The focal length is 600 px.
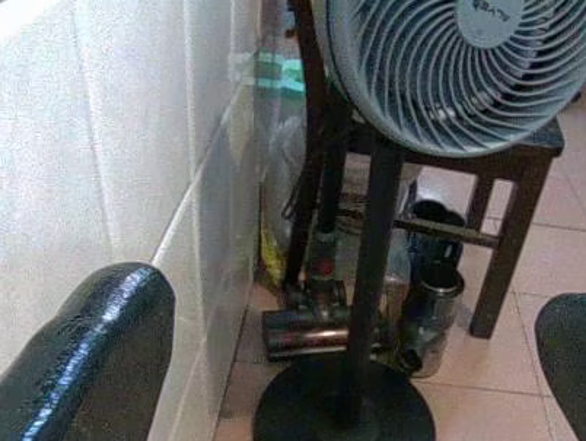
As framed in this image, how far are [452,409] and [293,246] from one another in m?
0.381

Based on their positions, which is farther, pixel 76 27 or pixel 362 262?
pixel 362 262

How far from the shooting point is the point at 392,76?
0.474 meters

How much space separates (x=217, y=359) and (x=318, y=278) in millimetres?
253

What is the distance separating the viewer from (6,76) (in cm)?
24.3

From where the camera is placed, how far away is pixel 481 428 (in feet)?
3.006

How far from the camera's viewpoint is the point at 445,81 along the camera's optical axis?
48.5 cm

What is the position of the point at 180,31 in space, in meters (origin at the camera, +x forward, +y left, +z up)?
(0.467, 0.085, 0.142)

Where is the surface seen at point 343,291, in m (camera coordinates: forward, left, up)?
(1.065, -0.091, -0.129)

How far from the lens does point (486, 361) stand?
1.024 m

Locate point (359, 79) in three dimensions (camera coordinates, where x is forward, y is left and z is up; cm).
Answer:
(46.9, -5.2, 10.9)

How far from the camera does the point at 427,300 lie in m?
0.918

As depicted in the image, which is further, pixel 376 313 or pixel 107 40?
pixel 376 313

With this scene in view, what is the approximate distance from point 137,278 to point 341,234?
0.985 meters

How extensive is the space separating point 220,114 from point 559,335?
0.593 m

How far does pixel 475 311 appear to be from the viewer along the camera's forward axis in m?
1.048

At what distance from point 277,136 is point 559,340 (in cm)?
104.2

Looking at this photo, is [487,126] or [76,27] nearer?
[76,27]

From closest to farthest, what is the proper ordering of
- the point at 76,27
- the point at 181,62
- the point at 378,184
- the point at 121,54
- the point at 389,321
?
1. the point at 76,27
2. the point at 121,54
3. the point at 181,62
4. the point at 378,184
5. the point at 389,321

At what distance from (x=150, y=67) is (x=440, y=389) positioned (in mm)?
762

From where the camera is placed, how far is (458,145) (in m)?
0.503

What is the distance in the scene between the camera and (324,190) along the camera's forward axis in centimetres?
91.8

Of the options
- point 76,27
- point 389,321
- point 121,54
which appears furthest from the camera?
point 389,321
